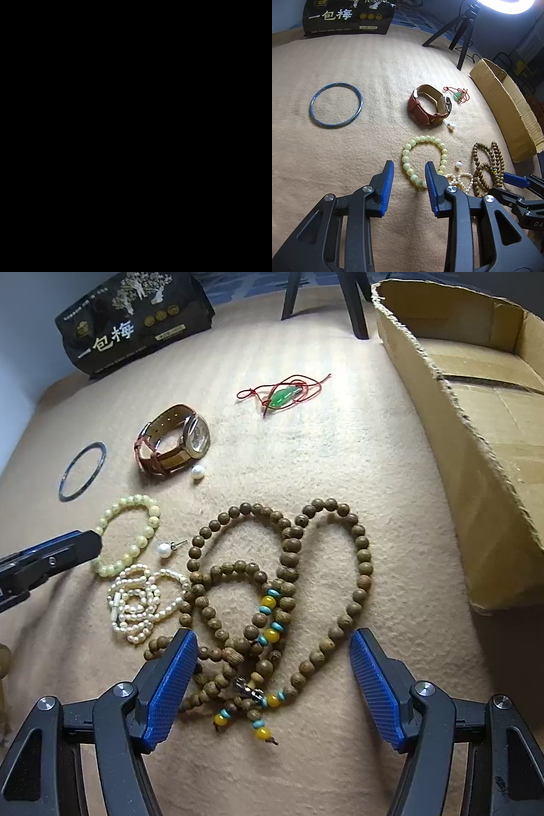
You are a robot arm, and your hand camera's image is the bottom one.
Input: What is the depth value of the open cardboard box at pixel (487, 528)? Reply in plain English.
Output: The open cardboard box at pixel (487, 528) sits 0.078 m from the camera.
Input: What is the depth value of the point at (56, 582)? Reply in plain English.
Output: The point at (56, 582) sits 0.184 m from the camera.
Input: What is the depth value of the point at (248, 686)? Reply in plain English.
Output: The point at (248, 686) sits 0.112 m from the camera.
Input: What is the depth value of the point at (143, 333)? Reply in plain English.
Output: The point at (143, 333) sits 0.303 m from the camera.
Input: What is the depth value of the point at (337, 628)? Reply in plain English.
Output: The point at (337, 628) sits 0.115 m from the camera.
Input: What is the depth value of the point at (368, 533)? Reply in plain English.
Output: The point at (368, 533) sits 0.133 m from the camera.
